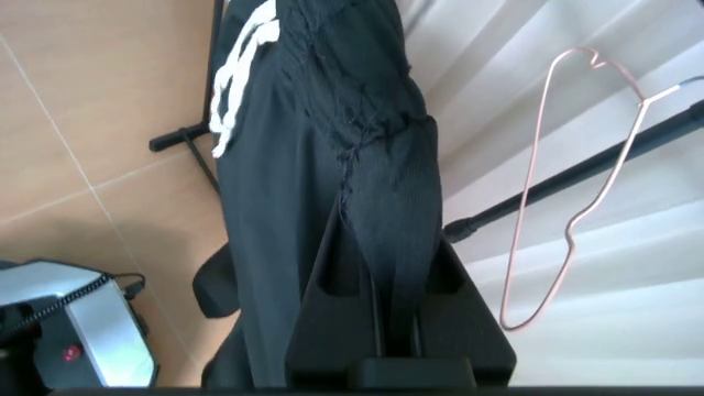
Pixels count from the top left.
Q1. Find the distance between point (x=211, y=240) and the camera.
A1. approximately 118.2 cm

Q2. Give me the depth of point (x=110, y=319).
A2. approximately 79.3 cm

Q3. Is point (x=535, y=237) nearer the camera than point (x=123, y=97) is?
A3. yes

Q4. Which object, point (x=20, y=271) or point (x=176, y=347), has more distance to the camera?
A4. point (x=176, y=347)

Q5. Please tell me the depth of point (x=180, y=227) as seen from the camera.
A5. approximately 115.8 cm

